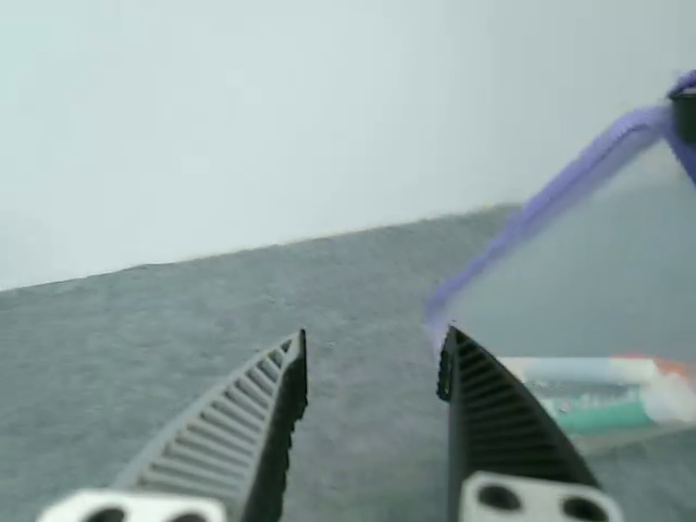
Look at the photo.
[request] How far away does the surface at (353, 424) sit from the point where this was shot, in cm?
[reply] ~35.0 cm.
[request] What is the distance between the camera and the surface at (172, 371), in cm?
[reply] ~39.9 cm.
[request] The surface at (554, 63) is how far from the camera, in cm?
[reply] ~53.0 cm.
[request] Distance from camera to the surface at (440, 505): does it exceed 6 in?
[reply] Yes.
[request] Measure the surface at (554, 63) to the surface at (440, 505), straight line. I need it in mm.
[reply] ~459 mm.
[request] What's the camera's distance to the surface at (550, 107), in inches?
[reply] ~21.9 in.
